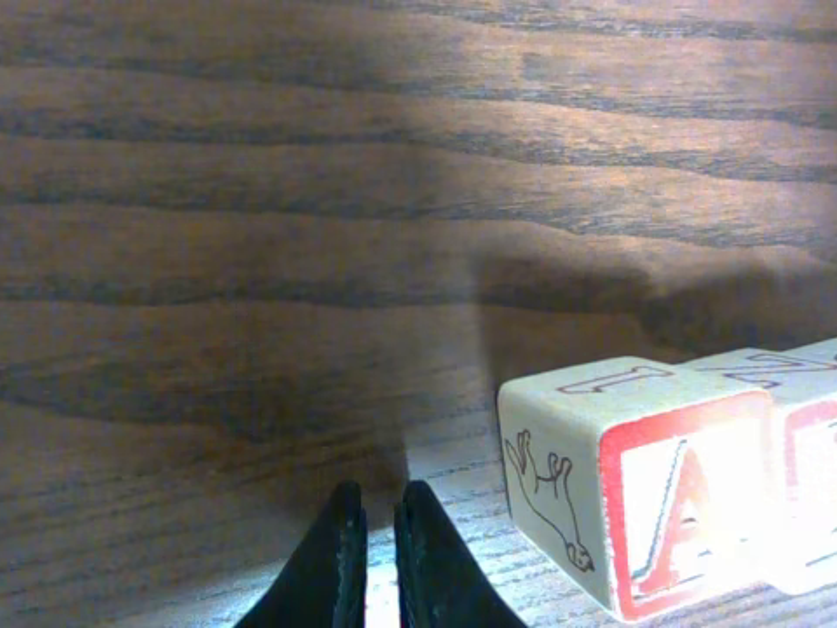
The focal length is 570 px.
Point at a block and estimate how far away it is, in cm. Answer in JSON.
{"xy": [635, 433], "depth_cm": 7.6}
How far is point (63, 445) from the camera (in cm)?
8.5
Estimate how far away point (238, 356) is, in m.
0.090
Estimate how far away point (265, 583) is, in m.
0.095
